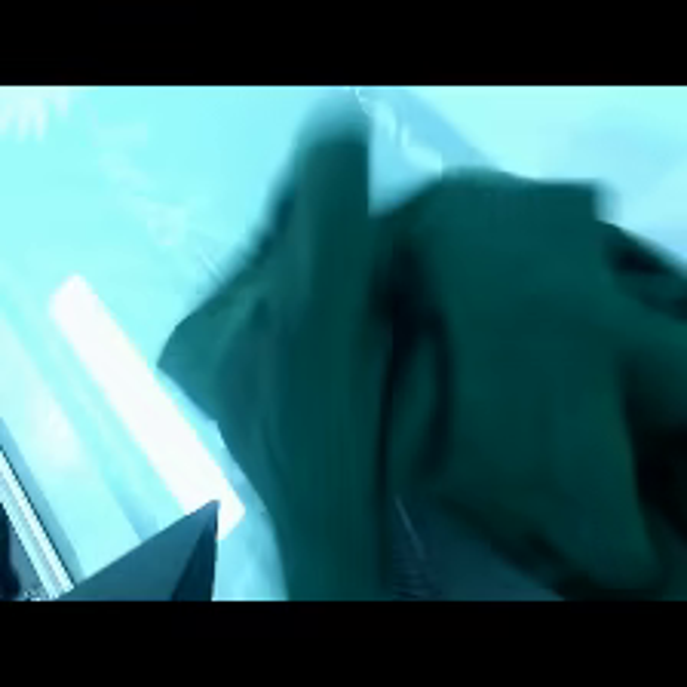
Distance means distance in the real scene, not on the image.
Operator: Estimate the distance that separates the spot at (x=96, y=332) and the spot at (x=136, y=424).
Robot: I get 6.7 cm.
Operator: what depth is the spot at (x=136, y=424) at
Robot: Maybe 41.3 cm.
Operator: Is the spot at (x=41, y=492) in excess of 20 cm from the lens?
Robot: Yes
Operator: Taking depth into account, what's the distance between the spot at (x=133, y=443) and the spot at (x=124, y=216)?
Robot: Roughly 14.0 cm in a straight line.
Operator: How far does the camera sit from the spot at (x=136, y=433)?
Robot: Roughly 41.2 cm.
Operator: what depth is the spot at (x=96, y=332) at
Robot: That's 43.5 cm.
